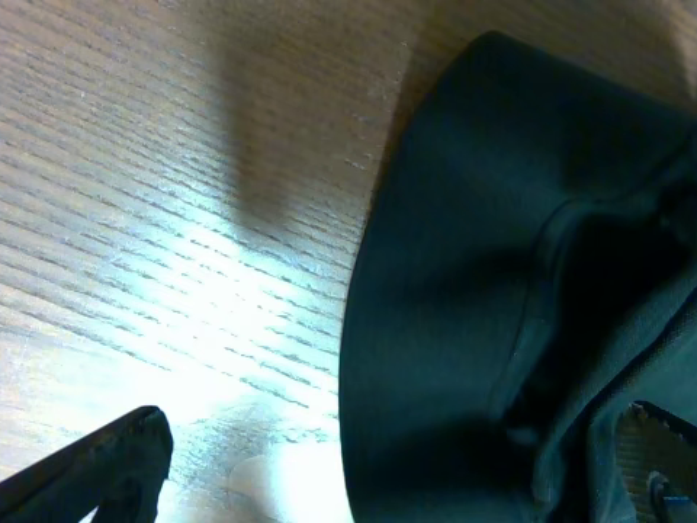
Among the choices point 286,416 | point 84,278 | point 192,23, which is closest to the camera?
point 192,23

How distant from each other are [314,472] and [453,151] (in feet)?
0.446

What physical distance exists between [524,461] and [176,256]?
0.148 m

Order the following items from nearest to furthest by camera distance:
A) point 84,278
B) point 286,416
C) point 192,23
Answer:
1. point 192,23
2. point 84,278
3. point 286,416

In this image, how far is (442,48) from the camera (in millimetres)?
143

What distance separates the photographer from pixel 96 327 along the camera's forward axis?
0.167 meters

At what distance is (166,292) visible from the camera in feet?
0.540

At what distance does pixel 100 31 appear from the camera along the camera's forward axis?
0.456 feet

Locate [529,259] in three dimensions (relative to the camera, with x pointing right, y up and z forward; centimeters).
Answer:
(6.3, 0.1, 15.9)

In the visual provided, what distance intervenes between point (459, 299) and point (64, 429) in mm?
150

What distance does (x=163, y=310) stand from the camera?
16.7cm

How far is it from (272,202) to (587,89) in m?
0.106

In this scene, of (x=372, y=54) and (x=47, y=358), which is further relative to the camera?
(x=47, y=358)

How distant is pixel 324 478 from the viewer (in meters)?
0.192

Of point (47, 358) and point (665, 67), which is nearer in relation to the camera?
point (665, 67)

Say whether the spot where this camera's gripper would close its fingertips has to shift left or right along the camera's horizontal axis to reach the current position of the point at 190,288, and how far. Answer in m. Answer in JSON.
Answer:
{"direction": "left", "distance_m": 0.061}

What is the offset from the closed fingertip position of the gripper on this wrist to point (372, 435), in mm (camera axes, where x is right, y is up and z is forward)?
(1, -33, 86)

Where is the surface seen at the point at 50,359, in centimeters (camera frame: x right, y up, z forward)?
(-10.1, -3.4, 17.1)

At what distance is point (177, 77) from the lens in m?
0.144

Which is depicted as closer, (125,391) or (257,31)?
(257,31)

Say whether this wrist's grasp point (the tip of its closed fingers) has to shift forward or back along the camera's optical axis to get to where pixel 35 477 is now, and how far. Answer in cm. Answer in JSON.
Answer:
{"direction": "back", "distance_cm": 2.7}

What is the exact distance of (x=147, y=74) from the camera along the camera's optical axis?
0.469 feet

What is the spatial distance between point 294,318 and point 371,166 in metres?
0.060

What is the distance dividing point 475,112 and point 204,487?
17.3 centimetres

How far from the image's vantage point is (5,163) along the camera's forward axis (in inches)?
5.90

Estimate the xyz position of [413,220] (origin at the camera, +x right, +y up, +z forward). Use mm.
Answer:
(22, 14, 159)

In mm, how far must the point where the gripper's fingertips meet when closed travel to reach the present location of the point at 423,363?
79
